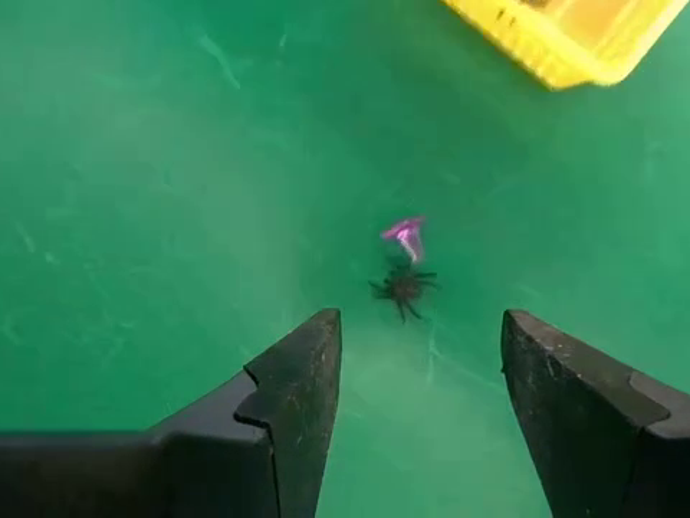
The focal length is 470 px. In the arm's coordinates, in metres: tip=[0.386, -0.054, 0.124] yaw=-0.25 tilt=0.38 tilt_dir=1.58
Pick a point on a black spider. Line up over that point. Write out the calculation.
Black spider: pixel (406, 282)
Going straight down, the gripper lands at: (435, 295)
Offset right in the image ≈ -0.015 m
Offset up in the image ≈ 0.006 m
Image right, in the arm's axes = (cos(yaw), sin(yaw)) = (cos(-0.25), sin(-0.25)) = (0.969, -0.247)
Image up, in the arm's axes = (-sin(yaw), cos(yaw)) = (0.247, 0.969)
Move = offset right × image right + offset up × image up = -0.015 × (0.969, -0.247) + 0.006 × (0.247, 0.969) = (-0.013, 0.010) m
New position = tip + move = (0.386, -0.054) + (-0.013, 0.010) = (0.373, -0.044) m
Distance to move = √((-0.013)² + 0.010²) = 0.016 m
Already lined up (within 0.02 m)? 0.016 < 0.02, so yes
